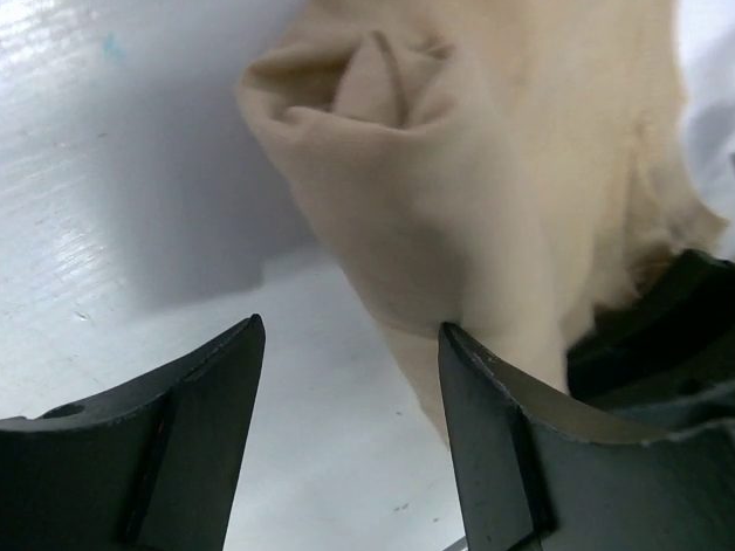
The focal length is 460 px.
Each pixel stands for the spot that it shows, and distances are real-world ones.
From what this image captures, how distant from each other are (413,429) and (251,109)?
0.186 metres

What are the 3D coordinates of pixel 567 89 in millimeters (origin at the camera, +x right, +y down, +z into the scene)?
(75, -70, 171)

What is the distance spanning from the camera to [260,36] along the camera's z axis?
128 millimetres

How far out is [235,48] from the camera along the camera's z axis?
5.01 inches

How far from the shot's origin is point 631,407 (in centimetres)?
18.3

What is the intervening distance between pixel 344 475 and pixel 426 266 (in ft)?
0.503

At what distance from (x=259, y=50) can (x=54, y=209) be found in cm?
7.3

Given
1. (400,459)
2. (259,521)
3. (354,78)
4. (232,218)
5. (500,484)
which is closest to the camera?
(500,484)

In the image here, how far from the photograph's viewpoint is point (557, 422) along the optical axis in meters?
0.071

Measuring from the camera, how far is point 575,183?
0.624ft

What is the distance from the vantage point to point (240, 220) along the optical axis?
15.1 centimetres

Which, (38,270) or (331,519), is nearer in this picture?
(38,270)

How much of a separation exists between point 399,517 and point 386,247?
21.9 cm

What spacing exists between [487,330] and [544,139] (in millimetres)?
79

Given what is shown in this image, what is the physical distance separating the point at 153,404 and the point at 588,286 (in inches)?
7.68

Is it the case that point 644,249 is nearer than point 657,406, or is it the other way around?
point 657,406

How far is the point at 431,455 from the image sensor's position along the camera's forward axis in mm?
263

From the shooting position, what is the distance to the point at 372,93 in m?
0.124

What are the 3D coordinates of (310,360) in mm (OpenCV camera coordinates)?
(-24, 36, 192)

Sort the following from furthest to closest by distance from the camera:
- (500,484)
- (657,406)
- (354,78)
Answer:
(657,406), (354,78), (500,484)

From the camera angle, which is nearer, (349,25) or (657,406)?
(349,25)

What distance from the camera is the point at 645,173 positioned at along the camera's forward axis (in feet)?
0.680

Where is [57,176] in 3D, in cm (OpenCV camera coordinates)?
(-8.5, -2.7, 12.4)
